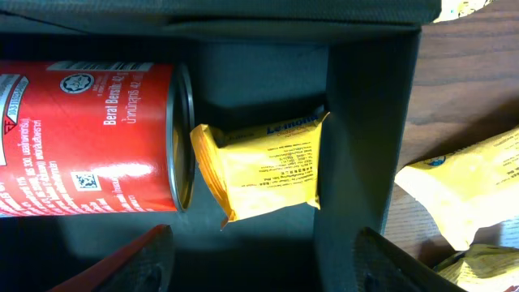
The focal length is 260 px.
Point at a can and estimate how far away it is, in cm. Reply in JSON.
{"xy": [98, 155], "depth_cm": 8.9}
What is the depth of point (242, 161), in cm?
14.0
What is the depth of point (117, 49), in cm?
14.2
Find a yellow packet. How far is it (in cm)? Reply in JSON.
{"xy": [258, 161], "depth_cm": 14.1}
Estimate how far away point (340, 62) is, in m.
0.137
